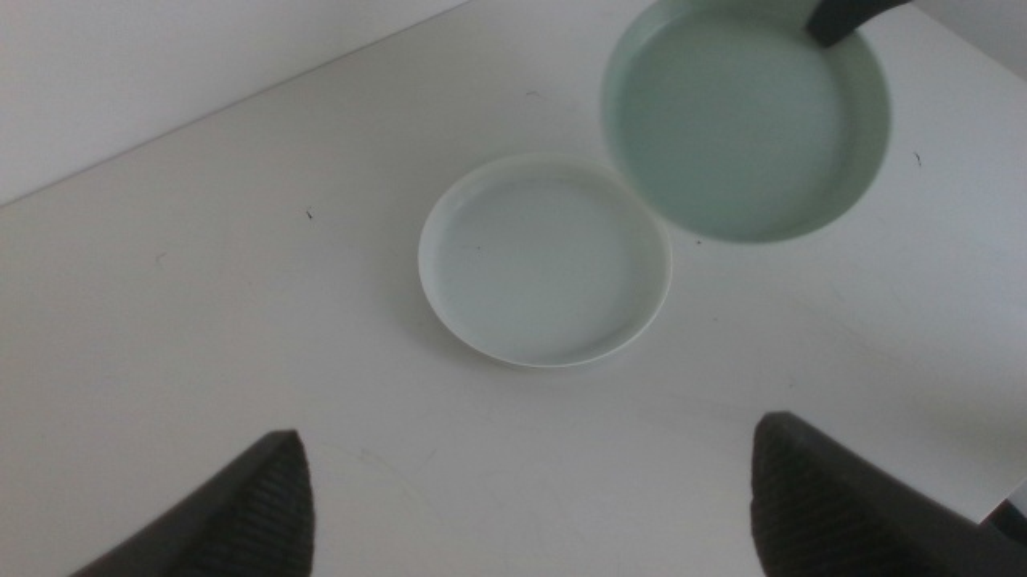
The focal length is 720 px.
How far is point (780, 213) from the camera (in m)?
0.448
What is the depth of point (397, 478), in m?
0.471
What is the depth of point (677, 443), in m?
0.482
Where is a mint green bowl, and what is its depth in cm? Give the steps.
Position in the image: (746, 114)
Endpoints: (604, 121), (889, 121)
Size in pixels = 889 - 604 = 285 px
Real size: about 17.2 cm
Depth = focal length * real size / size in pixels = 720 * 17.2 / 285 = 43.5 cm
